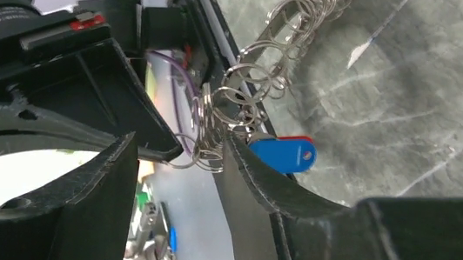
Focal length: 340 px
1. Advance the TCP 1 cm along its approach direction: would it remain short of the blue key at [287, 156]? Write 1 for yes and 0 for no.
1
2. What lateral offset do the fingertips have to make up to be aligned with the blue key at [287, 156], in cm? Just the number. Count right as positive.
+6.7
